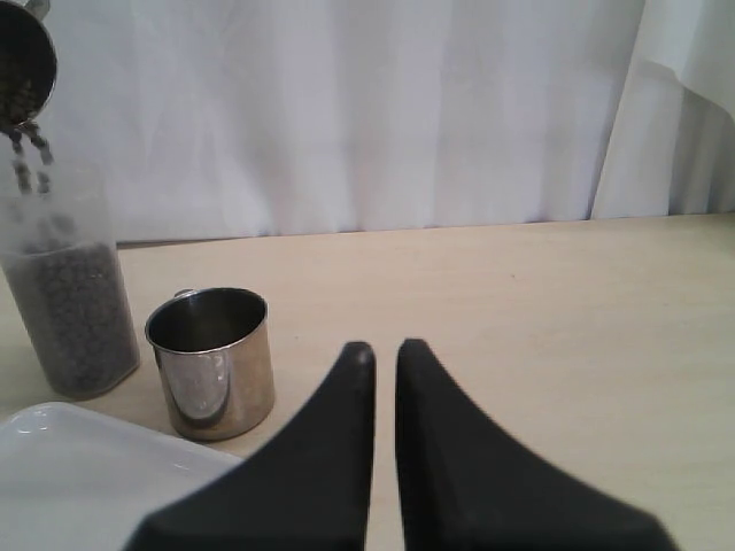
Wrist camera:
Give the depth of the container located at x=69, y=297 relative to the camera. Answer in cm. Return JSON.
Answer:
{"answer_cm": 40.9}
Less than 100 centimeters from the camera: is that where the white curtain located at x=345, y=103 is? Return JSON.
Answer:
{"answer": true}
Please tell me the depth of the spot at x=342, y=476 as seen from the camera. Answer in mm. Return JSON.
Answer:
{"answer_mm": 66}
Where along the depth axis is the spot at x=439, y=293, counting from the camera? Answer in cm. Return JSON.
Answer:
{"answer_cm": 58.4}
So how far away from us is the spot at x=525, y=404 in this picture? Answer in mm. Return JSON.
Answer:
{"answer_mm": 432}
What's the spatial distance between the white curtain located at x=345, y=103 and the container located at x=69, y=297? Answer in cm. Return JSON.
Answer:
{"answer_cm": 36.9}
